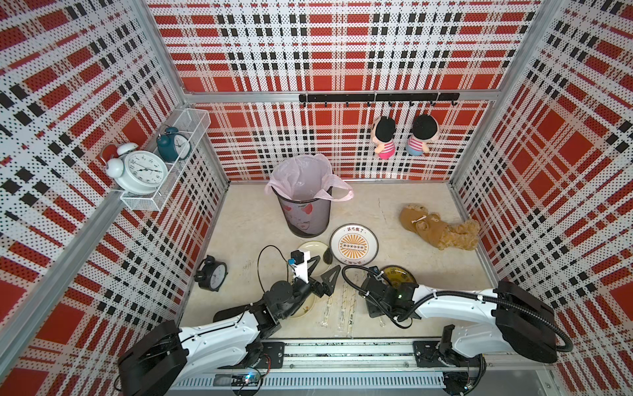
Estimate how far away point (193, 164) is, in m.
1.011
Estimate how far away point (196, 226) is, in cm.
102.2
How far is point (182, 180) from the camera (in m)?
0.934
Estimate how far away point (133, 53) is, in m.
0.702
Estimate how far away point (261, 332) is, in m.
0.592
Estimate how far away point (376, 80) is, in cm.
89.2
